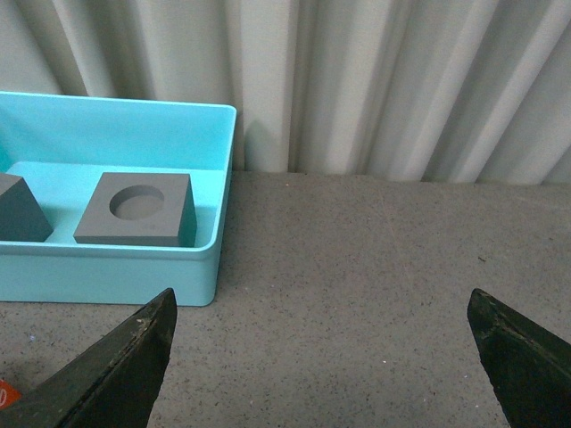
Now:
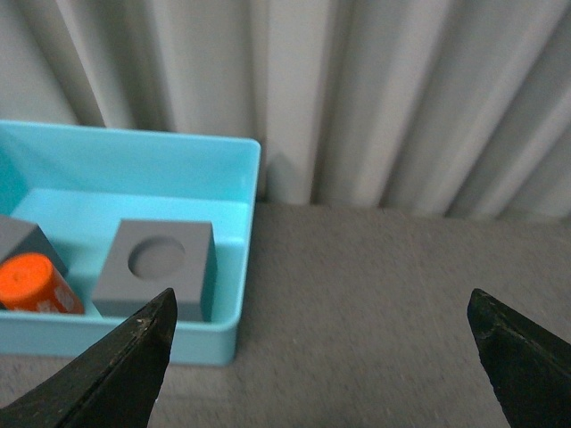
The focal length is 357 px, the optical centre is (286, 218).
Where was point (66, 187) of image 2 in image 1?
[49, 159]
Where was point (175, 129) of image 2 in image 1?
[155, 99]
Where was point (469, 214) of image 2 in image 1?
[438, 181]
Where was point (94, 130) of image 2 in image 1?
[76, 98]
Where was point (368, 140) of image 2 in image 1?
[337, 105]
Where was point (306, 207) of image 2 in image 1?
[283, 174]
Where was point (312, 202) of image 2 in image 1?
[289, 171]
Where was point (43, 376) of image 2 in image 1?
[28, 320]
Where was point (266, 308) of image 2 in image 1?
[244, 259]
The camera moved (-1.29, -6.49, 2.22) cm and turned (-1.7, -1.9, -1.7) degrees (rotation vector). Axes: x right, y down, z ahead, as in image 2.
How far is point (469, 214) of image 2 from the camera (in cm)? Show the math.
Same point in image 1: (438, 181)
Lens distortion: small
Without the rotation = (438, 181) rotated by (1.7, 1.9, 1.7) degrees = (454, 174)
Shift in y = 174 - 214 = -40 px
Pixels from centre = 174 - 218 = -44 px
Depth = (focal length · move down - pixels from centre · move ahead) / shift = (357 · (-6.49) - (-44) · 2.22) / (-40) = (-2316.93 - (-97.68)) / (-40) = -2219.25 / (-40) = 55.5 cm
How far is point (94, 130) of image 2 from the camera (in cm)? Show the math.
Same point in image 1: (76, 98)
Lens distortion: small
Without the rotation = (76, 98) rotated by (1.7, 1.9, 1.7) degrees = (93, 82)
Shift in y = 82 - 130 = -48 px
Pixels from centre = 82 - 218 = -136 px
Depth = (focal length · move down - pixels from centre · move ahead) / shift = (357 · (-6.49) - (-136) · 2.22) / (-48) = (-2316.93 - (-301.92)) / (-48) = -2015.01 / (-48) = 42.0 cm
